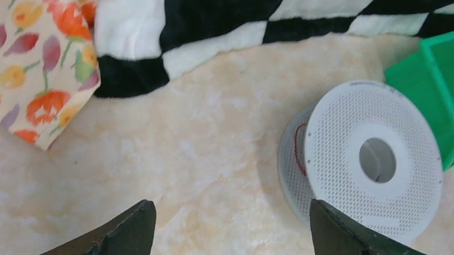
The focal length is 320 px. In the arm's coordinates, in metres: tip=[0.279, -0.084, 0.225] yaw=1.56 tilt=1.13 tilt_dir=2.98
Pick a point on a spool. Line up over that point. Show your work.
Spool: at (365, 154)
Going straight down, the gripper lands at: (174, 224)
Error right in the picture: about 0.228 m
Error up in the picture: about 0.086 m
Picture right, in the arm's axes = (cos(yaw), sin(yaw)) = (cos(1.56), sin(1.56)) = (0.011, 1.000)
Picture up, in the arm's axes = (-sin(yaw), cos(yaw)) = (-1.000, 0.011)
Move = error right * picture right + error up * picture up = 0.228 * (0.011, 1.000) + 0.086 * (-1.000, 0.011) = (-0.083, 0.229) m
New position = tip + move = (0.279, -0.084) + (-0.083, 0.229) = (0.196, 0.145) m
Length of the move = sqrt((-0.083)^2 + 0.229^2) = 0.244 m
Lined up already (within 0.02 m)? 0.244 >= 0.02, so no
